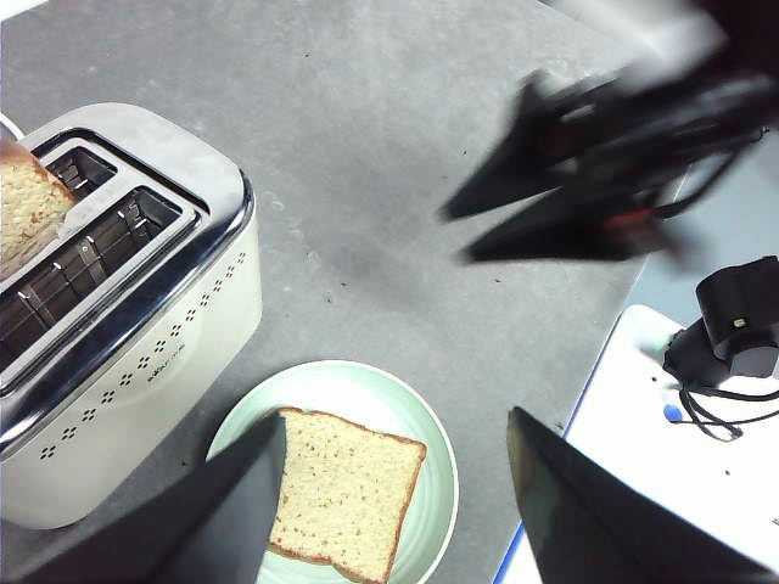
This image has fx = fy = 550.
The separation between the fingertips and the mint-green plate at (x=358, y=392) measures 363 millimetres.
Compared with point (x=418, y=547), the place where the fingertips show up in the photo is higher.
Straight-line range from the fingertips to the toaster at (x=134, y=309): 243 millimetres.
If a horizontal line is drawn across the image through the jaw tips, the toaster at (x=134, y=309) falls above it.
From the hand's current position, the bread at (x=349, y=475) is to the left.
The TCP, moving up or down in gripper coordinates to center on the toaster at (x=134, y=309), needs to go 48 millimetres down.
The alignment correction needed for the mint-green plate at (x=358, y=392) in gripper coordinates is 36 millimetres to the left and 178 millimetres down.
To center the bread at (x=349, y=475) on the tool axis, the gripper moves 38 millimetres to the left and 207 millimetres down.
